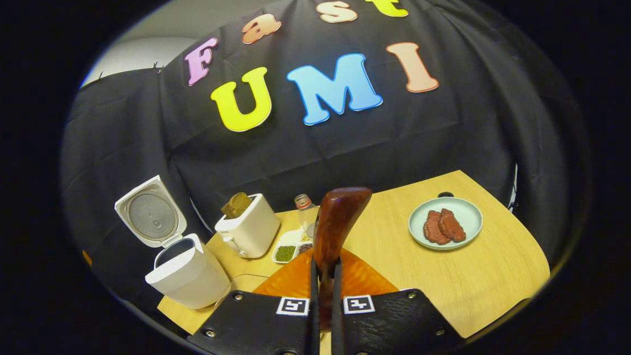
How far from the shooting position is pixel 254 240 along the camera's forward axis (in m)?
0.505

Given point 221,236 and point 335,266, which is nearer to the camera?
point 335,266

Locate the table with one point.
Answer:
[484, 270]

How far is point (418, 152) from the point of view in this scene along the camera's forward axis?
659 mm

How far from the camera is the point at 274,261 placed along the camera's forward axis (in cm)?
47.2

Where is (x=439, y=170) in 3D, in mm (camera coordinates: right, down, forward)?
(552, -31, 662)

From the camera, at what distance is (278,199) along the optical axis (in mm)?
896

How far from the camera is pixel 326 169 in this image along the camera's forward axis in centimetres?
78.5

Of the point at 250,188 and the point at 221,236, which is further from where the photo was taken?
the point at 250,188

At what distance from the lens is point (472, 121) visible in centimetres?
51.3

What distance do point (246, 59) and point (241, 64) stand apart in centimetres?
3.6

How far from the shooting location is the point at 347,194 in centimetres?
8.9

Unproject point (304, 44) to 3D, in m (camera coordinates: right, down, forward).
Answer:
(-0.060, -0.678, 0.586)

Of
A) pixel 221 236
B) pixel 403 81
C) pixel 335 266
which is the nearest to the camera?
pixel 335 266

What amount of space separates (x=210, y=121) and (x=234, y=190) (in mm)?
442

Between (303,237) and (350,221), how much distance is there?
489 millimetres

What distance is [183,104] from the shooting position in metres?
0.756

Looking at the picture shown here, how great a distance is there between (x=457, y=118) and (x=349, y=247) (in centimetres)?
73.8
